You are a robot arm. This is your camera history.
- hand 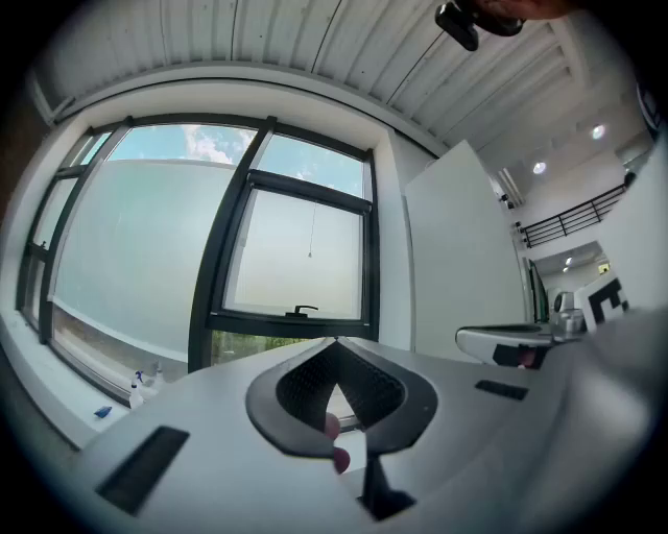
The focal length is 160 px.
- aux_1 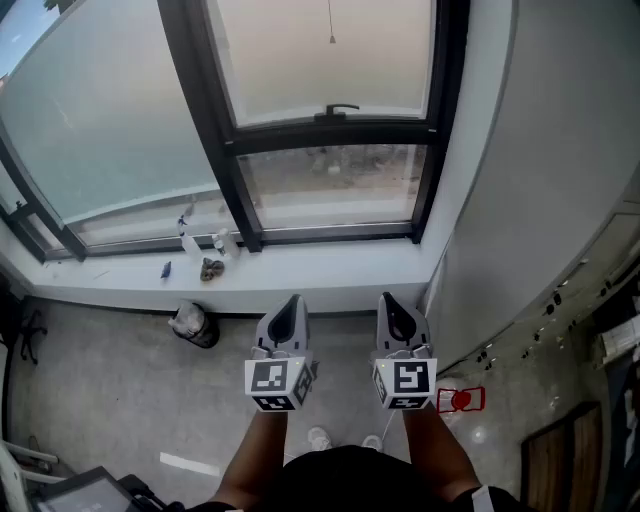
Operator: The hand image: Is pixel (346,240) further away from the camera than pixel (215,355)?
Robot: yes
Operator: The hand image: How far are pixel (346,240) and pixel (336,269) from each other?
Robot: about 22 centimetres
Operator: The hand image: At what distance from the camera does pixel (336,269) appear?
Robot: about 99 centimetres
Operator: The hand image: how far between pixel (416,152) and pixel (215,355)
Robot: about 211 centimetres
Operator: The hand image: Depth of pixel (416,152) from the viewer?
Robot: about 118 centimetres
